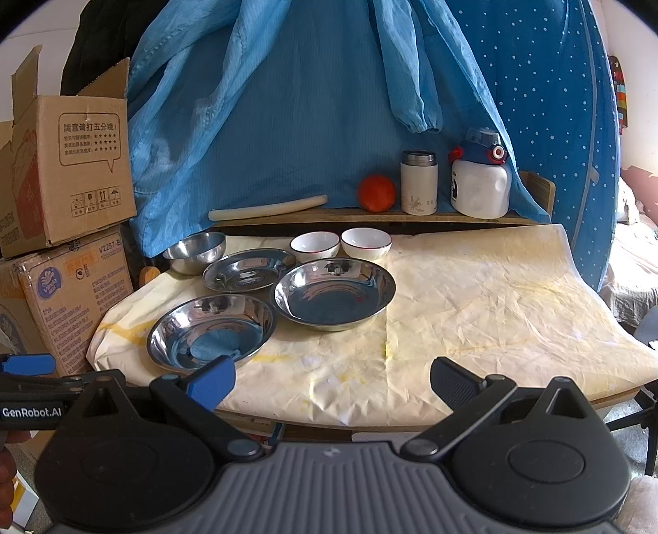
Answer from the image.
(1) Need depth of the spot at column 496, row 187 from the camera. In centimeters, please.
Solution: 44.2 cm
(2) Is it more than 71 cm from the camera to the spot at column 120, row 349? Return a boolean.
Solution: false
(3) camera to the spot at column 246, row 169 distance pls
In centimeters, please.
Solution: 56.0 cm
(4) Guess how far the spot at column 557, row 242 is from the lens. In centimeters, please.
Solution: 44.5 cm
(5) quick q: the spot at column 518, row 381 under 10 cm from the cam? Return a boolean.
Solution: false
